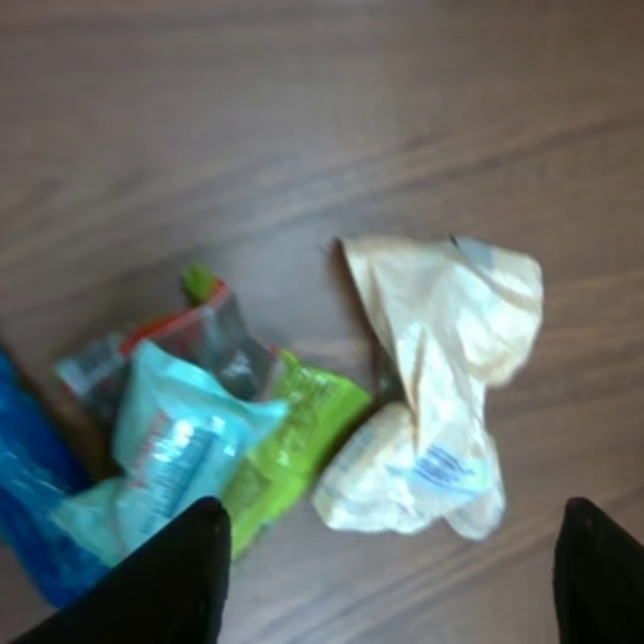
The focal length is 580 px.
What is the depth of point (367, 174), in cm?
38.6
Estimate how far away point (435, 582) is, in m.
0.41
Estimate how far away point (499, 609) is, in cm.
42.4
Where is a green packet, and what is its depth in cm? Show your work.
Position in the image: (281, 467)
Endpoints: (249, 542), (327, 371)
Size in the image = sqrt((327 - 249)^2 + (542 - 371)^2) = 188 px
Actual size: about 11.2 cm
Depth = focal length * actual size / size in the image = 580 * 11.2 / 188 = 34.6 cm
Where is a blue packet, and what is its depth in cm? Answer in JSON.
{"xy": [18, 466], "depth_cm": 29.8}
